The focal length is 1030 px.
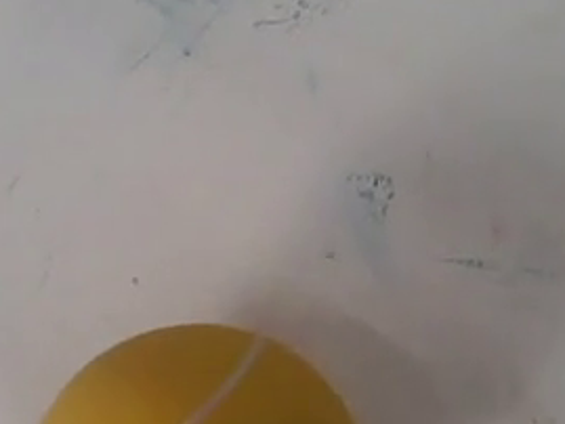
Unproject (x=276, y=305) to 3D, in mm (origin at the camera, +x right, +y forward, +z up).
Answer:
(-1, 219, -20)

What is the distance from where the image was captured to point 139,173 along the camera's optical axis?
0.234 metres

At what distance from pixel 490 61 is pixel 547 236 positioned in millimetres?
44

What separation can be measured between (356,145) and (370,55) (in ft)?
0.077

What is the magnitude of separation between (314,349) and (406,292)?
0.075ft

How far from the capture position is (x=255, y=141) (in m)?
0.235

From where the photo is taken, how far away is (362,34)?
0.245 metres

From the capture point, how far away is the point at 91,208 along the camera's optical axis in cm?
23.1

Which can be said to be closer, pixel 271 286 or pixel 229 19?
pixel 271 286

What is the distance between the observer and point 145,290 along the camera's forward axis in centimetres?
22.2

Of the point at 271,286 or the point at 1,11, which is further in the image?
the point at 1,11

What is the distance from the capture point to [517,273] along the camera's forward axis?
21.8 cm

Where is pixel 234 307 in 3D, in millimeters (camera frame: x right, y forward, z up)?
(-10, 219, -20)

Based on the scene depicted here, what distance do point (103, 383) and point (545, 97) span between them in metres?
0.124

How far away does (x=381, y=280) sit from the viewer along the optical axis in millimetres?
220

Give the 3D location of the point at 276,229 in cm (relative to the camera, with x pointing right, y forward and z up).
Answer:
(-0.1, 22.6, -0.4)

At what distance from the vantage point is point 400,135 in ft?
0.766

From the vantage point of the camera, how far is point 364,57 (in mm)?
242

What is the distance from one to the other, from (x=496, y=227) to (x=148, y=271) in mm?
75
